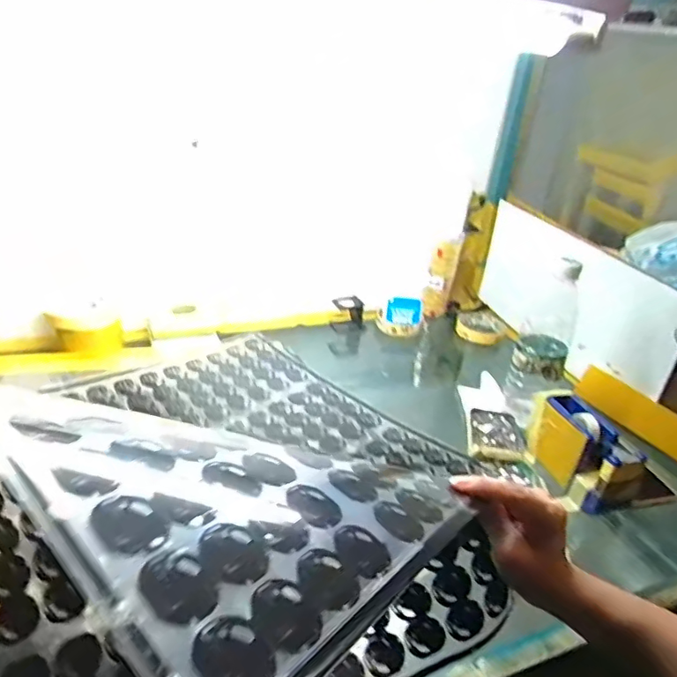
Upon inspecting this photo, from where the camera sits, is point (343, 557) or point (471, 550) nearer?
point (343, 557)

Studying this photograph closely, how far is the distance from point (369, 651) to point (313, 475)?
0.19 metres

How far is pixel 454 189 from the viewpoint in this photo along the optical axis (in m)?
1.01

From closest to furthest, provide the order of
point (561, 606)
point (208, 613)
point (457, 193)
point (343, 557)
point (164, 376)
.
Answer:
point (208, 613), point (343, 557), point (561, 606), point (164, 376), point (457, 193)

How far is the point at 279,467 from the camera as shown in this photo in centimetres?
30.1

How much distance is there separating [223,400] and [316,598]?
19.07 inches

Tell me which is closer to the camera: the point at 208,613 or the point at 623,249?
the point at 208,613

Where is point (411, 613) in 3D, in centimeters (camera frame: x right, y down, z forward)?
(5.6, 21.0, 41.6)

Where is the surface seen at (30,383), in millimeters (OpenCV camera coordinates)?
(-408, 59, 723)

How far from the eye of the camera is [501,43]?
870mm

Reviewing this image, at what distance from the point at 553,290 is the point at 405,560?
0.80 meters

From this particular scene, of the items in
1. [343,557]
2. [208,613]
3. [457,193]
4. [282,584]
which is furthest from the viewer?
[457,193]

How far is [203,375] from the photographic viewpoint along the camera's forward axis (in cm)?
72.6

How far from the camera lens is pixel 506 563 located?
1.331ft

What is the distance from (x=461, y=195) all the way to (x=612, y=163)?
0.25 meters

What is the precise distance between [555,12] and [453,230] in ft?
1.43

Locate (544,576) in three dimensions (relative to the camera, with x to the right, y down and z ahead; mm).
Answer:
(152, 176, 403)

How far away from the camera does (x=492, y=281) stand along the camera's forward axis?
1168 millimetres

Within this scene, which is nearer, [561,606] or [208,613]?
[208,613]

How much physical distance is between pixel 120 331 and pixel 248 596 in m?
0.67

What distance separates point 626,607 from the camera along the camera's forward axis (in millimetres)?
406

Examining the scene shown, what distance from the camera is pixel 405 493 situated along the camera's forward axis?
1.115 ft

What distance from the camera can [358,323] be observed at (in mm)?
964
